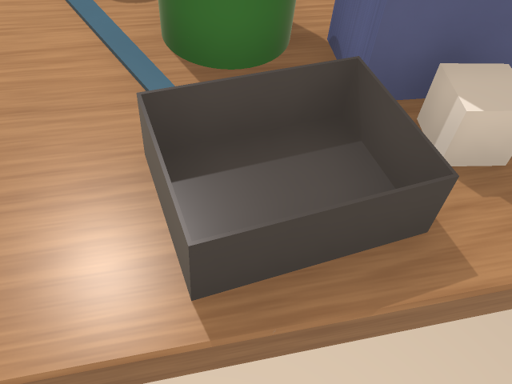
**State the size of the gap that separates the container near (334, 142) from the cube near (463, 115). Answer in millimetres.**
34

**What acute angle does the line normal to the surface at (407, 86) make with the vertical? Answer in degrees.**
90

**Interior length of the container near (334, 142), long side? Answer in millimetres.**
123

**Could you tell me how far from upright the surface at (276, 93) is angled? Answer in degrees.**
0

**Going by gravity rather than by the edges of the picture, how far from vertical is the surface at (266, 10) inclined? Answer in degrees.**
1

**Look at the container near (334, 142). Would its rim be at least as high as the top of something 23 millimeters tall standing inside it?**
Yes.

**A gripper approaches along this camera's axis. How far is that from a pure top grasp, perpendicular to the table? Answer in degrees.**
41

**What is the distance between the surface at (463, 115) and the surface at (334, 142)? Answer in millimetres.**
72

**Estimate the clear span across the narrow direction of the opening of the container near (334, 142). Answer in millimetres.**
93

